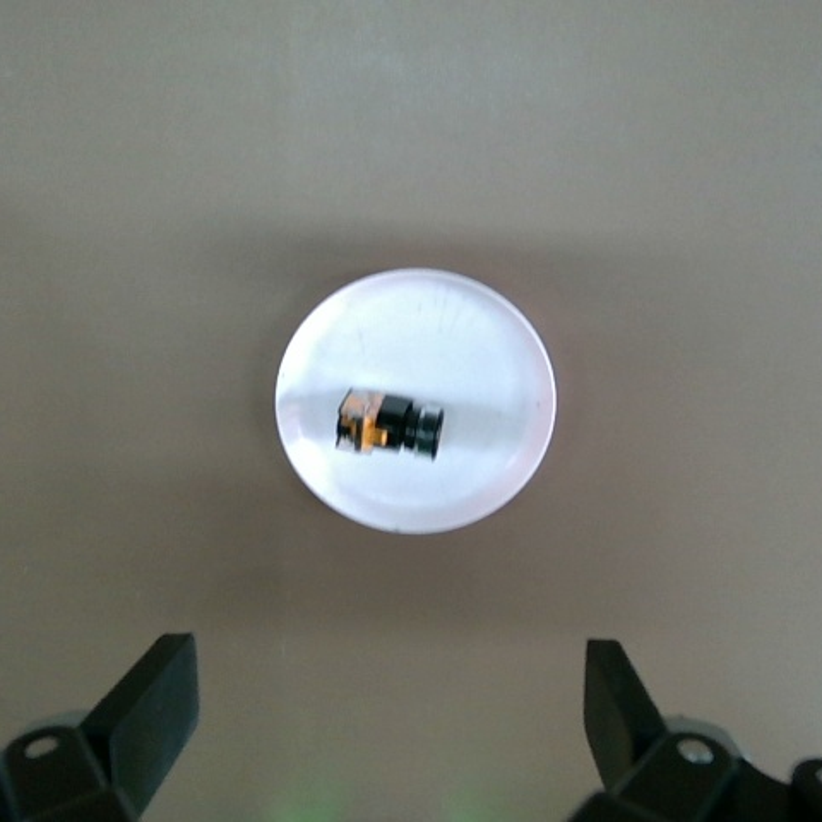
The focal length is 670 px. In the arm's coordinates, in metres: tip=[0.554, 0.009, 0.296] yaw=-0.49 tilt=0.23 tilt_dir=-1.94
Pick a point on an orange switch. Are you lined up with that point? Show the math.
Orange switch: at (389, 423)
Where the gripper would land: (406, 353)
Error right in the picture ≈ -0.012 m
Error up in the picture ≈ -0.037 m
Picture right, in the arm's axes = (cos(yaw), sin(yaw)) = (cos(-0.49), sin(-0.49)) = (0.882, -0.471)
Picture up, in the arm's axes = (-sin(yaw), cos(yaw)) = (0.471, 0.882)
Move = error right · picture right + error up · picture up = -0.012 · (0.882, -0.471) + (-0.037) · (0.471, 0.882) = (-0.028, -0.027) m
Goal = tip + move = (0.554, 0.009) + (-0.028, -0.027) = (0.526, -0.018) m
Distance to move = √((-0.028)² + (-0.027)²) = 0.039 m
Lined up (within 0.02 m)? 0.039 ≥ 0.02, so no
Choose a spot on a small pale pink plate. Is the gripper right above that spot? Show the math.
Small pale pink plate: at (454, 334)
Where the gripper would land: (406, 353)
Error right in the picture ≈ 0.032 m
Error up in the picture ≈ 0.012 m
Picture right, in the arm's axes = (cos(yaw), sin(yaw)) = (cos(-0.49), sin(-0.49)) = (0.882, -0.471)
Picture up, in the arm's axes = (-sin(yaw), cos(yaw)) = (0.471, 0.882)
Move = error right · picture right + error up · picture up = 0.032 · (0.882, -0.471) + 0.012 · (0.471, 0.882) = (0.034, -0.004) m
Goal = tip + move = (0.554, 0.009) + (0.034, -0.004) = (0.588, 0.005) m
Distance to move = √(0.034² + (-0.004)²) = 0.034 m
Lined up (within 0.02 m)? 0.034 ≥ 0.02, so no
